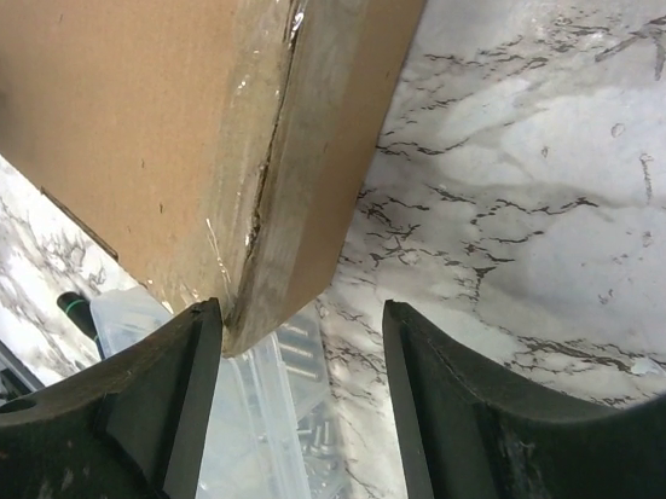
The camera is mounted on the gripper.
How far would my fingertips travel in a straight line to get to the box near column 192, row 102? No need to be exact. 70mm
